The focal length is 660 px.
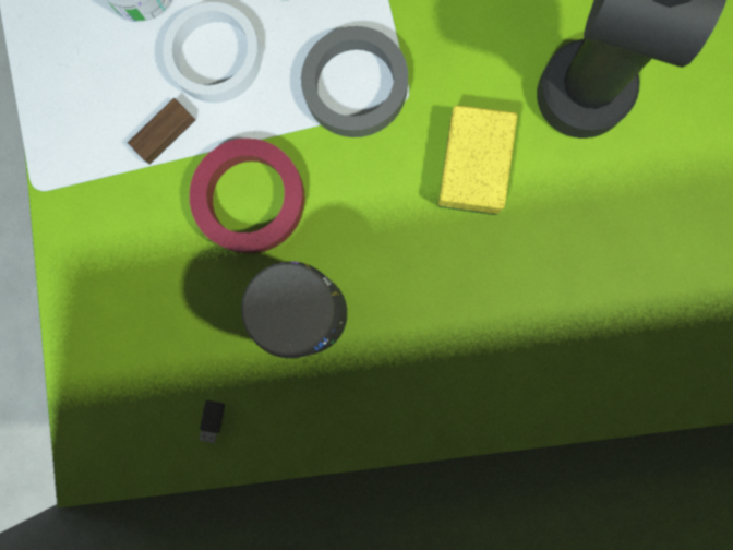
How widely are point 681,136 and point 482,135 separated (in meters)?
0.20

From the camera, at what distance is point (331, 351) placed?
2.086ft

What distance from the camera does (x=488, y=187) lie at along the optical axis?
60.5 centimetres

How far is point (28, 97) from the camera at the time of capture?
0.67m

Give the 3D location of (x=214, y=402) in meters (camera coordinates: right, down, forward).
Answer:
(-0.147, 0.122, 0.629)

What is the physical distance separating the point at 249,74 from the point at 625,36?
347 millimetres

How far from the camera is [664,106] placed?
0.64 metres

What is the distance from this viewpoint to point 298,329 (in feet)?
1.68

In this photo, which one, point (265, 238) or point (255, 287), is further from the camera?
point (265, 238)

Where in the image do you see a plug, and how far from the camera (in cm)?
(212, 420), 62.3 cm

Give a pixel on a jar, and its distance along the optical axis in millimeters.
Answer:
[293, 310], 514 millimeters

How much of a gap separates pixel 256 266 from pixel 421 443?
0.23 meters

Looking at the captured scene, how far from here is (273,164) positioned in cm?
63.0

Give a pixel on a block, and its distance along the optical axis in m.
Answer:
(161, 131), 0.643 m

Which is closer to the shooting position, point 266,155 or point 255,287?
point 255,287

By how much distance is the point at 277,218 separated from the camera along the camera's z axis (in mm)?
625

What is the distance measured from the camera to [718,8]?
43.6 centimetres

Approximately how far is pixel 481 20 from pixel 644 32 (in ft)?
0.77

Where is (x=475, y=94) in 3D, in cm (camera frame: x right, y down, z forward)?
(10.7, -17.8, 65.3)
